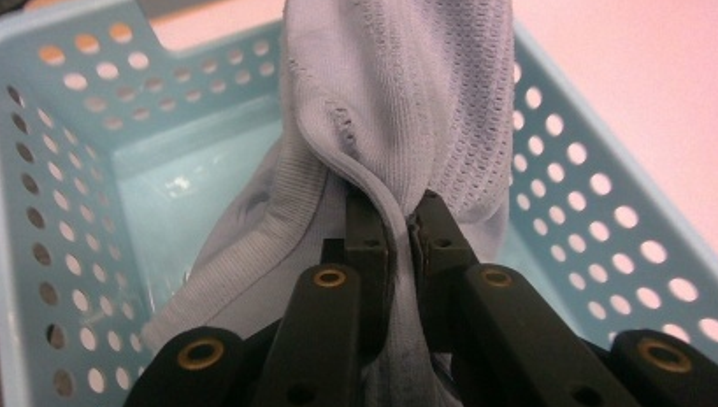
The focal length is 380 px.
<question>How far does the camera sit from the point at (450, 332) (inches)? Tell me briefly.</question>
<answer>Roughly 3.1 inches from the viewpoint.</answer>
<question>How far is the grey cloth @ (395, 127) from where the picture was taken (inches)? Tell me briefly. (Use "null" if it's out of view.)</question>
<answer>It's 4.0 inches away.</answer>
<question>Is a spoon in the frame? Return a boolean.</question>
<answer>False</answer>
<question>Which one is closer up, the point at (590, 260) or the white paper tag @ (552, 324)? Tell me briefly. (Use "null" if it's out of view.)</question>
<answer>null</answer>
